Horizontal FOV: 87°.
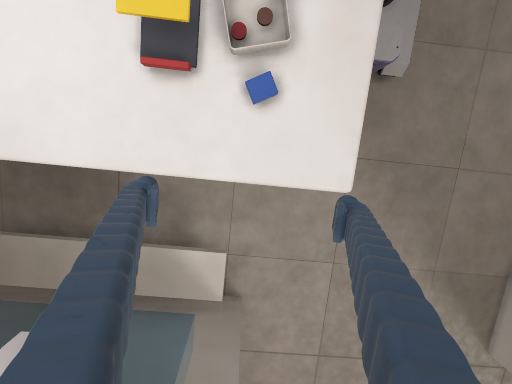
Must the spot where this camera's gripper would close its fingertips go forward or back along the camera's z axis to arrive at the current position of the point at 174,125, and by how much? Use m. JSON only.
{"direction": "forward", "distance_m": 0.322}

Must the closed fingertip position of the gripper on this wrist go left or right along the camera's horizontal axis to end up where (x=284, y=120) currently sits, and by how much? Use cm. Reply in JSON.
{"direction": "right", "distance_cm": 7.6}

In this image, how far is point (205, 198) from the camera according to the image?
144.6 centimetres

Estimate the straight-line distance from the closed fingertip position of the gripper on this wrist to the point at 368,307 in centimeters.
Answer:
19.7

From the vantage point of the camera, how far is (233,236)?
4.886 ft

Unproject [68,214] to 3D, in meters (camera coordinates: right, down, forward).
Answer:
(-0.996, 0.120, 1.437)

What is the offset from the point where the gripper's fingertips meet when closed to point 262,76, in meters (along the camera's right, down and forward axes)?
(0.023, -0.267, 0.285)

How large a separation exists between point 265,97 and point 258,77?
0.145ft

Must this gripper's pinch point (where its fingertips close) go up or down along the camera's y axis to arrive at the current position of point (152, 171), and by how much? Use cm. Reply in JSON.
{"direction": "up", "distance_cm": 6.5}

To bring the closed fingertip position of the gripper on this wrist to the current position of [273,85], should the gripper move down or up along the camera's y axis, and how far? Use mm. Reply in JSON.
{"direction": "up", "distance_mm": 249}

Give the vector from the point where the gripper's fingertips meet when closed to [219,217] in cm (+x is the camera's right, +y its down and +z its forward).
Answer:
(-18.9, 12.2, 116.5)

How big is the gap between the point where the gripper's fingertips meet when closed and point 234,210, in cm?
116.9

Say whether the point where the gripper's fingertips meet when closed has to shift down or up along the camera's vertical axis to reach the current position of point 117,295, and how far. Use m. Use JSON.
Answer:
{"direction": "down", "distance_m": 0.019}

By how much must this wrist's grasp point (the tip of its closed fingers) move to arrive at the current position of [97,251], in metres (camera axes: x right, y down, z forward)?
(-0.061, 0.010, -0.183)

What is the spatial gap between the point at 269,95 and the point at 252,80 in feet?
0.159

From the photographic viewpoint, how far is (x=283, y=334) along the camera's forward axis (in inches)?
63.27

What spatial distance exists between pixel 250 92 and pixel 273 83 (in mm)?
54

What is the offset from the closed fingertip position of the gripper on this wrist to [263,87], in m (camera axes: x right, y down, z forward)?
(0.026, -0.244, 0.289)

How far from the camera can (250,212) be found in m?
1.468

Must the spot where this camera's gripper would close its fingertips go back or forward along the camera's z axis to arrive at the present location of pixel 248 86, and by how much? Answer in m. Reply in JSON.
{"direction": "forward", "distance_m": 0.287}
